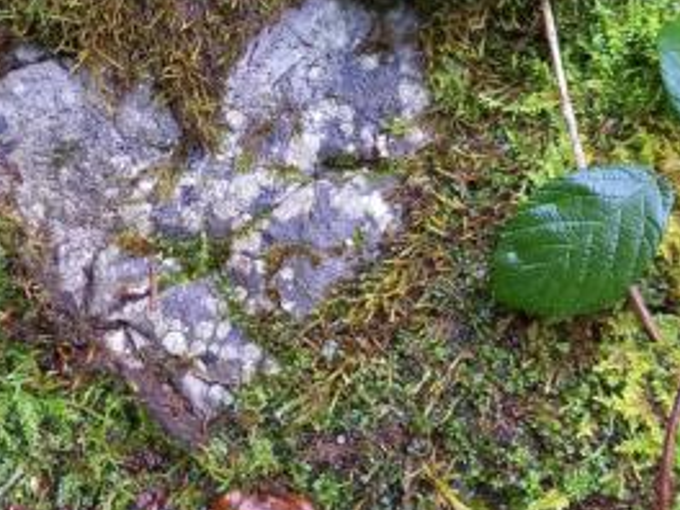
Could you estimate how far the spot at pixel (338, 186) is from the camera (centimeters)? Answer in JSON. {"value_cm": 53.7}
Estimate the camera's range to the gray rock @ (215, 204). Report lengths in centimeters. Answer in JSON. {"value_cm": 54.0}
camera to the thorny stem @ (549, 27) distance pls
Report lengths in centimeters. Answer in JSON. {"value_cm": 53.3}
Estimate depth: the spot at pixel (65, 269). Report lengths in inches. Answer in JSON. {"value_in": 21.0}
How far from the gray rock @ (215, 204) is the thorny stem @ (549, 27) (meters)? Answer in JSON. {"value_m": 0.140}
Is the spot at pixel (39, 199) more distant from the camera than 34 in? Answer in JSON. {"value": false}
